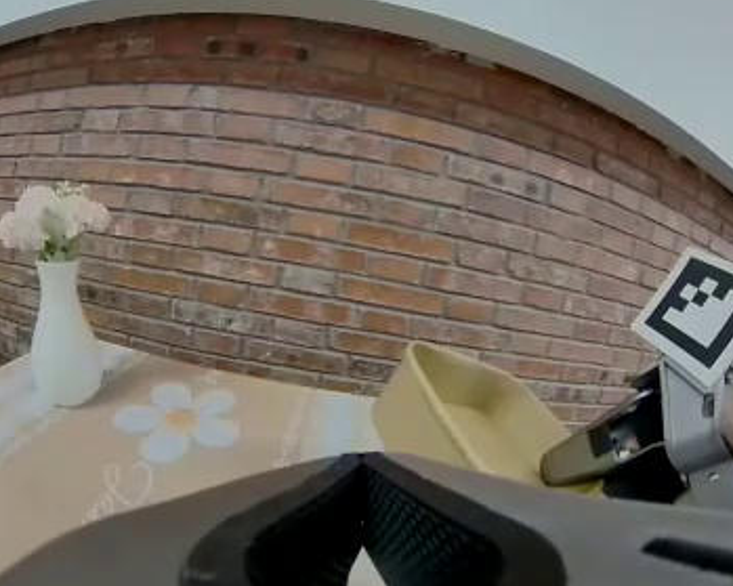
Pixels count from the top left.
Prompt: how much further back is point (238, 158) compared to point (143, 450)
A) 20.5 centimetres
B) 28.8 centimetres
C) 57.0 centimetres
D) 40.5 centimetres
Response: B

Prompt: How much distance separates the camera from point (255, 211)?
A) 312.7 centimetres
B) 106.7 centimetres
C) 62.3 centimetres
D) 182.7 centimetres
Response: C

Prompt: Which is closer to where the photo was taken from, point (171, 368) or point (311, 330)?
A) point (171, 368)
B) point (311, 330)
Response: A

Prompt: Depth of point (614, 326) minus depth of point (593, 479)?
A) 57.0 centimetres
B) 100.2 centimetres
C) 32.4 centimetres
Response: A

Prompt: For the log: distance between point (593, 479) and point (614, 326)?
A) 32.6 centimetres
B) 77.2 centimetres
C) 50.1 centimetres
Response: B

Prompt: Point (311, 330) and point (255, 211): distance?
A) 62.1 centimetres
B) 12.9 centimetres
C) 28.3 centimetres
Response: C

